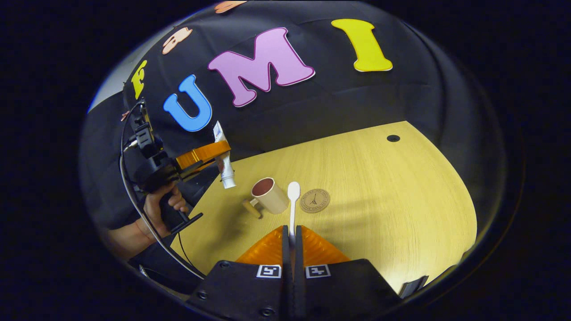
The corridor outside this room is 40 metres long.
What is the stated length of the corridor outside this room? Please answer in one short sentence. The corridor is stated to be 40 metres long.
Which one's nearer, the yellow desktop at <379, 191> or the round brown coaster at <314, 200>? The yellow desktop
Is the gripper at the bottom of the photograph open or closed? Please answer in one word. Closed.
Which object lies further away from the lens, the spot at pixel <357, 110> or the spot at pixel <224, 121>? The spot at pixel <224, 121>
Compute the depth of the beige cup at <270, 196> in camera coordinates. 36.4cm
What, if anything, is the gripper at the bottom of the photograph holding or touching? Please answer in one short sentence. It is holding a white, spoon-like utensil.
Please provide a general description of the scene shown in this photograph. The photograph shows a light wooden table with a beige cup and a round brown coaster on it, viewed through a wide-angle lens. A second gripper device, with a person's hand beside it, is visible on the left. Large colourful letters are displayed on a dark backdrop behind the table.
